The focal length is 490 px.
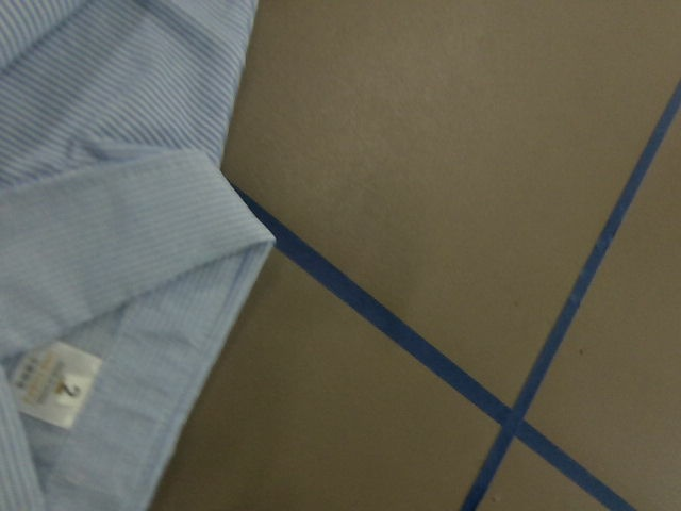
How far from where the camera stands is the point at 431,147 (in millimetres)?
238

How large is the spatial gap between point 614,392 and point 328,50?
24.9 centimetres

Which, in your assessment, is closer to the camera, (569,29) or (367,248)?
(367,248)

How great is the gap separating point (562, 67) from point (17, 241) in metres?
0.278

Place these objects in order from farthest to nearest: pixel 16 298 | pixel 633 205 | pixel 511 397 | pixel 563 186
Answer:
1. pixel 633 205
2. pixel 563 186
3. pixel 511 397
4. pixel 16 298

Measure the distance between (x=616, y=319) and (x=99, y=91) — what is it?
0.292 metres

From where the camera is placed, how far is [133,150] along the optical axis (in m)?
0.175

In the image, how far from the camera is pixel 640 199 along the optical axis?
0.305 metres

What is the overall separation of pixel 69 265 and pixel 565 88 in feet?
0.869

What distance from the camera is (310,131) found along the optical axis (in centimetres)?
21.2

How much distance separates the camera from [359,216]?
0.723 ft

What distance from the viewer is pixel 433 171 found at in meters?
0.238

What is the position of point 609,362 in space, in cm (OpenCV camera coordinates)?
(15.6, 6.4, 28.8)

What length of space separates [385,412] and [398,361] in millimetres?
24

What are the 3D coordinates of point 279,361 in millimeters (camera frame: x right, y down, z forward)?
(-26, 44, 203)

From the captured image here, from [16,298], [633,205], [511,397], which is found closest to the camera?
[16,298]

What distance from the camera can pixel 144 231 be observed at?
0.573ft

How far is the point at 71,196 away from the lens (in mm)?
166

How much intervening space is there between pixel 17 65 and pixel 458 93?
0.186 meters

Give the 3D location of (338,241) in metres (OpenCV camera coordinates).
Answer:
(-0.001, -0.006, 0.216)

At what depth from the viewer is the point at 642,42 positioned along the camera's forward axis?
0.311 meters

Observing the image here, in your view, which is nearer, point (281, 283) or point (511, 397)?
point (281, 283)

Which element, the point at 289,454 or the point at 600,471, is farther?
the point at 600,471
